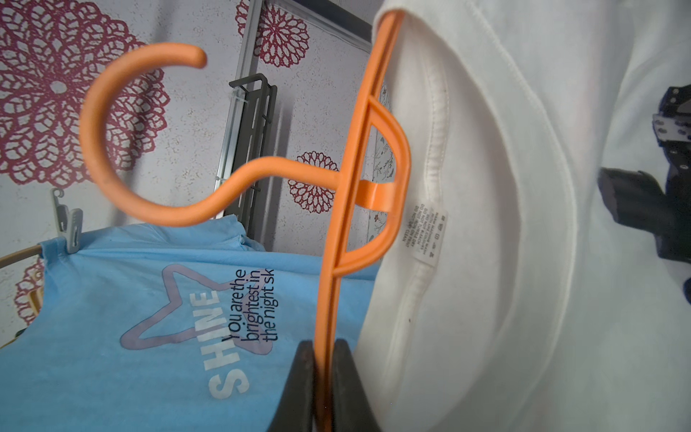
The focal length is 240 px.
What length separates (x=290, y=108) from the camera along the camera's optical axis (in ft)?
2.204

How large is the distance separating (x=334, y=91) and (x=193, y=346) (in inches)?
27.78

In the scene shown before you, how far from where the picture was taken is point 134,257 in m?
0.308

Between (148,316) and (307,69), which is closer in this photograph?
(148,316)

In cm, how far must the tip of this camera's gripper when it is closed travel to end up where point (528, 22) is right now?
14.7

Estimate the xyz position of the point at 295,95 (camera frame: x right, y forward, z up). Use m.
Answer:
(-0.094, 0.682, 0.313)

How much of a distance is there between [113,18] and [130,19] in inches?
1.22

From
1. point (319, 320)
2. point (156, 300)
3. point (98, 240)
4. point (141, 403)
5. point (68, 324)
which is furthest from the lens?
point (98, 240)

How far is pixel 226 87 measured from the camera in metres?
0.601

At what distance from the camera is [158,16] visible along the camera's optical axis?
56.0cm

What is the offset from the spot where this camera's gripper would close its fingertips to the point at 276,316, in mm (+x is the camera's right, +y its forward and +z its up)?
(-63, 196, -66)

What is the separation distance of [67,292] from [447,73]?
363 mm

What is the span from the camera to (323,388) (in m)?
0.077

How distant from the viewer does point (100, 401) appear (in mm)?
165

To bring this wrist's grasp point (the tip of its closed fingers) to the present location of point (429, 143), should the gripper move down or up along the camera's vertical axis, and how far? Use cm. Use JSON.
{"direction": "up", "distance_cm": 7.6}

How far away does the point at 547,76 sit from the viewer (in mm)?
103

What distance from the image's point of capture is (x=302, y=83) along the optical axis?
2.281 ft

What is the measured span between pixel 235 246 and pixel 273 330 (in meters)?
0.150

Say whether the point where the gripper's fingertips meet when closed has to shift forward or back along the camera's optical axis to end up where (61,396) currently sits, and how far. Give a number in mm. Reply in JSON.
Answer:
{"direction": "forward", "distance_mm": 65}

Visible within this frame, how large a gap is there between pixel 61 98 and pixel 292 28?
0.556 metres

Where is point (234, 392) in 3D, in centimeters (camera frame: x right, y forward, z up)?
(-7.6, 19.6, -13.6)

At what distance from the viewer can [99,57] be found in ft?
1.627

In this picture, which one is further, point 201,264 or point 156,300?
point 201,264

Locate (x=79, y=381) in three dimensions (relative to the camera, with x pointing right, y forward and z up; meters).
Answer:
(-0.177, 0.171, -0.112)

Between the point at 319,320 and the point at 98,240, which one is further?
the point at 98,240

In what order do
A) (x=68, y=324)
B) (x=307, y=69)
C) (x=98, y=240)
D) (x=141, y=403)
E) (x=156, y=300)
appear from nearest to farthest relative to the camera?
(x=141, y=403) → (x=68, y=324) → (x=156, y=300) → (x=98, y=240) → (x=307, y=69)

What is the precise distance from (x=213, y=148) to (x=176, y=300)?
0.395 meters
